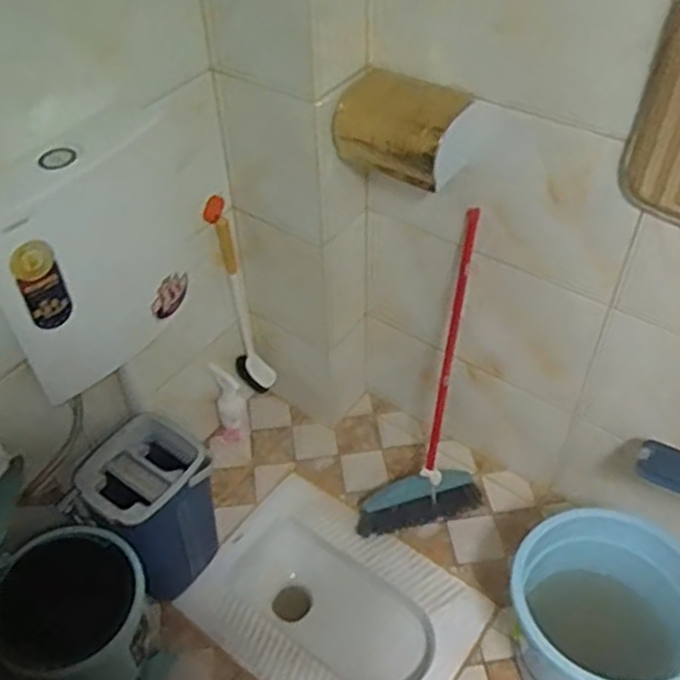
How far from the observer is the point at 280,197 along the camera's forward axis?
1.57m

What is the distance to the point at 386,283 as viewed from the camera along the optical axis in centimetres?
160.2

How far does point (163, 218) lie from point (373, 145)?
1.319ft

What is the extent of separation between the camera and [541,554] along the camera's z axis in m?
1.31

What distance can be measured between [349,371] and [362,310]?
185 millimetres

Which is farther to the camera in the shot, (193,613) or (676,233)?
(193,613)

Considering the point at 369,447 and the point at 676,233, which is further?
the point at 369,447

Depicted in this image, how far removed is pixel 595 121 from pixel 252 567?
3.804 feet

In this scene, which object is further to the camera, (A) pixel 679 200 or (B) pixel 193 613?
(B) pixel 193 613

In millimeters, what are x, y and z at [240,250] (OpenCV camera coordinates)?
(-221, -199, 1614)

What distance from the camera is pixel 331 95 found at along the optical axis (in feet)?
4.04

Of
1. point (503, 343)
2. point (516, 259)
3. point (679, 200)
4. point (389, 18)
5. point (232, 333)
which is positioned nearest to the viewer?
point (679, 200)

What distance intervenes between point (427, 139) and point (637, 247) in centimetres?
37.1

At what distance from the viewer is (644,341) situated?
1293mm

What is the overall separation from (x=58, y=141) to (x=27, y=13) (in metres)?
0.18

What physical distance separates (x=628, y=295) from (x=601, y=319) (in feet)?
0.26

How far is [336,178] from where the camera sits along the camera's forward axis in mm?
1337

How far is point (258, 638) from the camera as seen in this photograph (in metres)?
1.48

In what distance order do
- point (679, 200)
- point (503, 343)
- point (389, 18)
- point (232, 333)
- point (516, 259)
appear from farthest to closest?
point (232, 333) > point (503, 343) > point (516, 259) > point (389, 18) > point (679, 200)

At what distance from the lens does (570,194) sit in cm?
119.5

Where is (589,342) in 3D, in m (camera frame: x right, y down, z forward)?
(0.455, 0.005, 1.360)

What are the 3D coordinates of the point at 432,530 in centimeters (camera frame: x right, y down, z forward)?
(20.4, 42.4, 163.1)

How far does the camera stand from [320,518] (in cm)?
167.1
